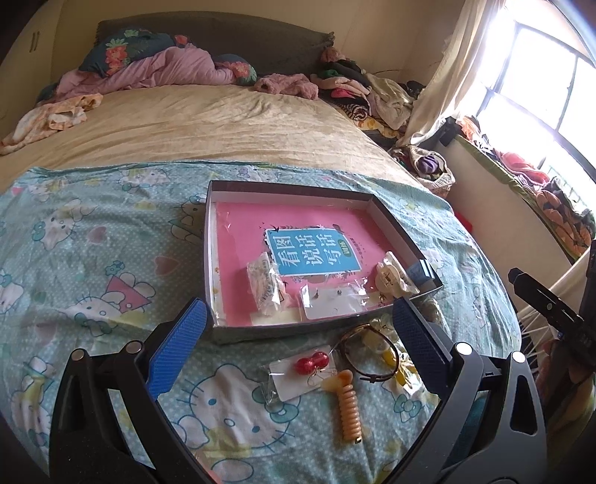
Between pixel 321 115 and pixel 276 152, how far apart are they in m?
0.654

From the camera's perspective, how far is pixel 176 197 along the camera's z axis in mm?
314

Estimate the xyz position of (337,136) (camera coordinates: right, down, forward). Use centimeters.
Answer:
(15.2, -38.9, 81.5)

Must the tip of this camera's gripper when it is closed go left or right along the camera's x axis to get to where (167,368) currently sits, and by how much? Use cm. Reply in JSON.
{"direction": "left", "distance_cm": 4.7}

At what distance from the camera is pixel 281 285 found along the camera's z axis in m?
0.231

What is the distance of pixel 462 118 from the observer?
1.454m

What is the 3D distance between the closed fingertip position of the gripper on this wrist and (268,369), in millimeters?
104

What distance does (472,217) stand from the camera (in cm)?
141.1

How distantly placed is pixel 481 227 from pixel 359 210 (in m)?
1.559

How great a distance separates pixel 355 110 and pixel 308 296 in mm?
1617

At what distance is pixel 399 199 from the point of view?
1.774 ft

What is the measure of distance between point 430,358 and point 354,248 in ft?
0.902

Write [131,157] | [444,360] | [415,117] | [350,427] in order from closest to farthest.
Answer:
1. [444,360]
2. [350,427]
3. [131,157]
4. [415,117]

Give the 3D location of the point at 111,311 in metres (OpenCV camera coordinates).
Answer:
(-0.189, 0.074, 0.167)

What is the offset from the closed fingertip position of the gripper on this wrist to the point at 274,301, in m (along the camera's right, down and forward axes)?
(-0.022, 0.025, 0.080)

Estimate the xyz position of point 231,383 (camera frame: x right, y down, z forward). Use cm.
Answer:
(-5.8, 12.9, 16.8)

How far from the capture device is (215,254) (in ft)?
0.867

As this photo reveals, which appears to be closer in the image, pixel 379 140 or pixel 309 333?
pixel 309 333

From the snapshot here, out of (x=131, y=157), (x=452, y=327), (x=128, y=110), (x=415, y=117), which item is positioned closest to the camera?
(x=452, y=327)

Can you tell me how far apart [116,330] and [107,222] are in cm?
16.6

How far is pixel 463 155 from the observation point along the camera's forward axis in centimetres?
145.1

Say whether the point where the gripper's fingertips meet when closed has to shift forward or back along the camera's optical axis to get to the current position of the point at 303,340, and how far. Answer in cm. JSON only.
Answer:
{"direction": "forward", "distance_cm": 8.2}

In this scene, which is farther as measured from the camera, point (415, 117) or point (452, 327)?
point (415, 117)

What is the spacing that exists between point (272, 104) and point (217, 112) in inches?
14.36

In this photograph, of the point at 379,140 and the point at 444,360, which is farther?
the point at 379,140

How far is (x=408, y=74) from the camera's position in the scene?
1737mm

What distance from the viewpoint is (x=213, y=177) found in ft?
1.247
